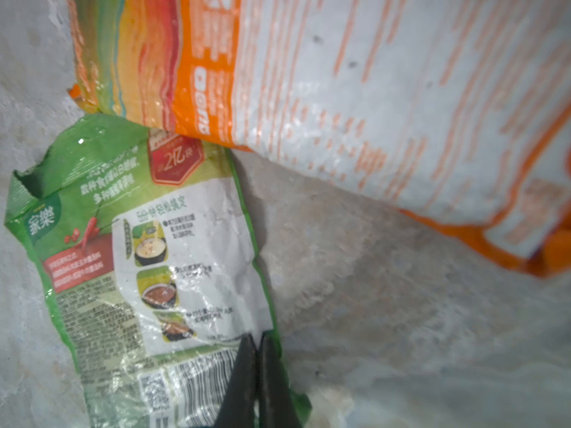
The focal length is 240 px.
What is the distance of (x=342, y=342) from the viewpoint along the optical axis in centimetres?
9.3

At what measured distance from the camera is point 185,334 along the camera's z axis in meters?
0.091

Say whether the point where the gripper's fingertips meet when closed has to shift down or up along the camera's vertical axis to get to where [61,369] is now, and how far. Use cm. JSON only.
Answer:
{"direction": "down", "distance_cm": 4.4}

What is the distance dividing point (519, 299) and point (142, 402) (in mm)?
141

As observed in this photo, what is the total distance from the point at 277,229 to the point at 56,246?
103mm

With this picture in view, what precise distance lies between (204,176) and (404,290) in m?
0.078

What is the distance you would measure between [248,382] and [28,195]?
5.06 inches

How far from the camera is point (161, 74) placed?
0.065m

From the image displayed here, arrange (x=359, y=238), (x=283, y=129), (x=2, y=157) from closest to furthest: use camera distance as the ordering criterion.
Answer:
(x=283, y=129)
(x=359, y=238)
(x=2, y=157)

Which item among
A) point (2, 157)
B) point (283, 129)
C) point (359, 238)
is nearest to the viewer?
point (283, 129)

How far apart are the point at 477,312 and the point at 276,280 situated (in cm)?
6.5

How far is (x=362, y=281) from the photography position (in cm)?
8.7

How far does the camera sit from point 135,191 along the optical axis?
8.9cm

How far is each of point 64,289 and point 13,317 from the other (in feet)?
0.337

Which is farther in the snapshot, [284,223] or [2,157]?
[2,157]

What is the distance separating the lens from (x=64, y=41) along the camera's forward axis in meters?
0.096

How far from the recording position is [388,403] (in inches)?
3.65

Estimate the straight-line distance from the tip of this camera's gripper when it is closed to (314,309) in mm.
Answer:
26

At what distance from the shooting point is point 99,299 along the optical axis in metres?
0.096

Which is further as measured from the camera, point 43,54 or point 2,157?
point 2,157

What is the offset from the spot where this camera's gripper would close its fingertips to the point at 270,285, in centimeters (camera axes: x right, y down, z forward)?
(0.3, -2.4, 0.0)

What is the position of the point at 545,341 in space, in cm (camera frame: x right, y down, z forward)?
(7.5, 3.5, 7.8)

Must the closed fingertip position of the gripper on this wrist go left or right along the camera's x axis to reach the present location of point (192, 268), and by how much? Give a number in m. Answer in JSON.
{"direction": "left", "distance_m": 0.026}

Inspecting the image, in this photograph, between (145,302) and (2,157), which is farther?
(2,157)

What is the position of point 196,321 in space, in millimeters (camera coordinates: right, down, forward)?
(-35, 39, 89)

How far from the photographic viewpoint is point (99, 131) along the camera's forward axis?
0.093 metres

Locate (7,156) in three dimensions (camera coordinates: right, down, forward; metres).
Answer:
(-0.156, -0.030, 0.119)
